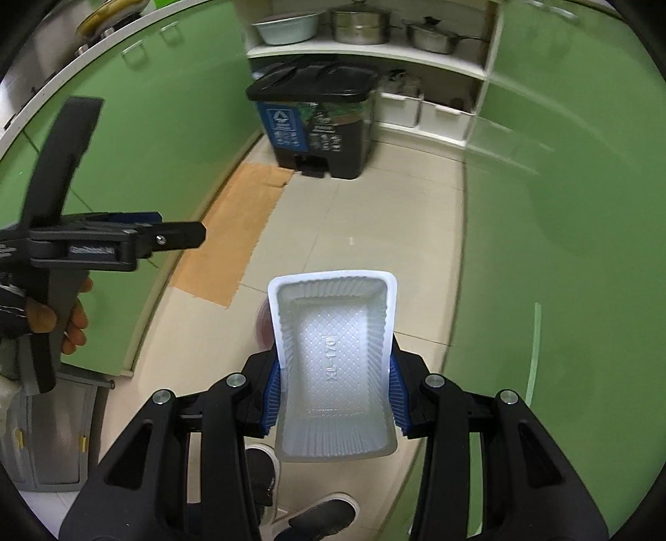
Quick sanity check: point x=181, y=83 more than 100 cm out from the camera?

no

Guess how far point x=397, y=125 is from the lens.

92.7 cm

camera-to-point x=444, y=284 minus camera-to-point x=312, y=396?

61.4 cm

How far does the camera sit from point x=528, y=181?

33.3 cm

